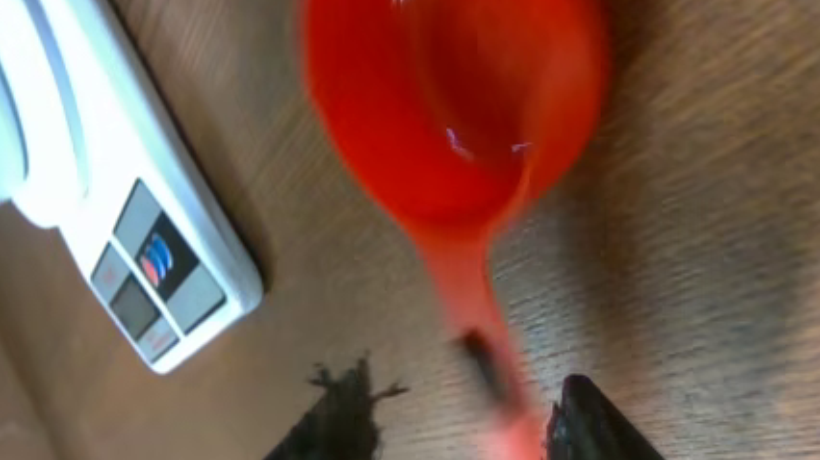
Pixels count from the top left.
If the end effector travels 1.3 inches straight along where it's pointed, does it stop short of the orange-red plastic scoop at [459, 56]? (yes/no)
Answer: yes
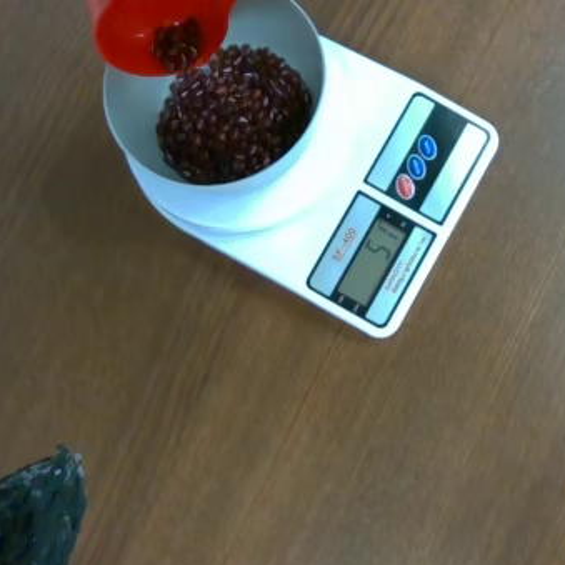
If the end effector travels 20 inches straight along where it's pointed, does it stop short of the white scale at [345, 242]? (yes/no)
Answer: no
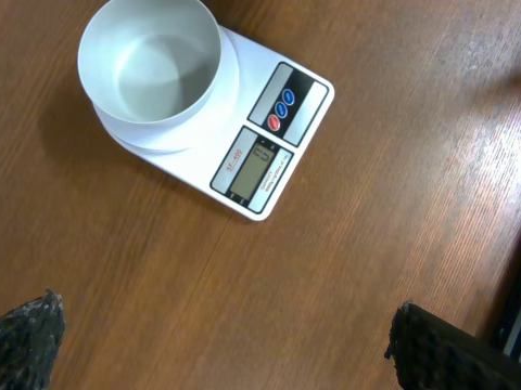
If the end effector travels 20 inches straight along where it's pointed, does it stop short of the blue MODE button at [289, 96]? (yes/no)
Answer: no
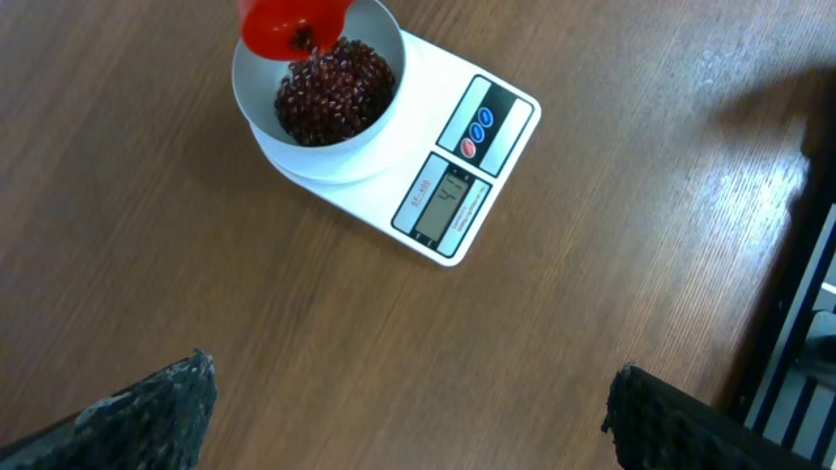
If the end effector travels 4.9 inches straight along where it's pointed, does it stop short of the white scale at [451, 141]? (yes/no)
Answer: yes
